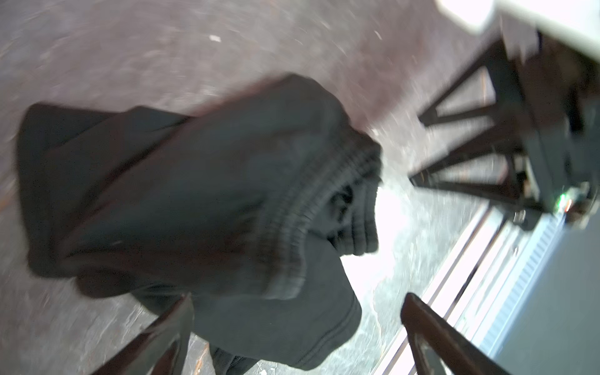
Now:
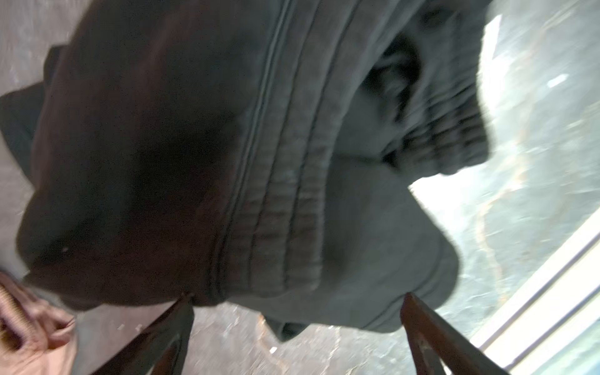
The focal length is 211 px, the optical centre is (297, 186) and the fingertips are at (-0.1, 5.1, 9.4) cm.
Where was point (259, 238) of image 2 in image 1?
[274, 257]
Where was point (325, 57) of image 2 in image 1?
[317, 181]
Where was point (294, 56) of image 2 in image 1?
[305, 177]
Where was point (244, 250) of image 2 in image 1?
[264, 262]
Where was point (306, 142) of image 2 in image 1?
[297, 216]
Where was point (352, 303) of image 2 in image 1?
[295, 336]
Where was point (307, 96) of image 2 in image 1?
[304, 195]
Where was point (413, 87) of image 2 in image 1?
[347, 206]
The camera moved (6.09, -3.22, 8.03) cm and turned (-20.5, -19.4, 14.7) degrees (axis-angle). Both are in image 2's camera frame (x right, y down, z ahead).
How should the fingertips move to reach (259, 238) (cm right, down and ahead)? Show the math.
Same point in image 1: (274, 257)
Lens distortion: small
Without the rotation = (274, 257) rotated by (20.5, 19.4, -14.7) degrees = (355, 174)
Disparity in x = 355 - 259 = 96 px
Pixels from centre = 355 - 297 = 58 px
Depth = (focal length · move right - pixels from centre · move ahead) / disparity = (211 · 6.09 - 58 · 8.03) / 96 = (1284.99 - 465.74) / 96 = 819.25 / 96 = 8.5 cm
Right of the camera = (x - centre x) · depth / focal length = (259 - 297) · 8.5 / 211 = -1.5 cm
Down from the camera = (y - centre y) · depth / focal length = (238 - 186) · 8.5 / 211 = 2.1 cm
Offset = (right, down, depth) - fingertips = (-1.5, 2.1, 8.5) - (-0.1, 5.1, 9.4) = (-1.4, -3.0, -0.9) cm
Between the fingers? no
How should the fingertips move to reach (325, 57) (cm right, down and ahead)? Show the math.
Same point in image 1: (317, 181)
Lens distortion: small
Without the rotation = (317, 181) rotated by (20.5, 19.4, -14.7) degrees = (386, 80)
Disparity in x = 386 - 325 = 61 px
Pixels from centre = 386 - 297 = 89 px
Depth = (focal length · move right - pixels from centre · move ahead) / disparity = (211 · 6.09 - 89 · 8.03) / 61 = (1284.99 - 714.67) / 61 = 570.32 / 61 = 9.3 cm
Right of the camera ≈ 1.2 cm
Down from the camera ≈ -5.3 cm
Offset = (right, down, depth) - fingertips = (1.2, -5.3, 9.3) - (-0.1, 5.1, 9.4) = (1.3, -10.4, -0.1) cm
Between the fingers? no
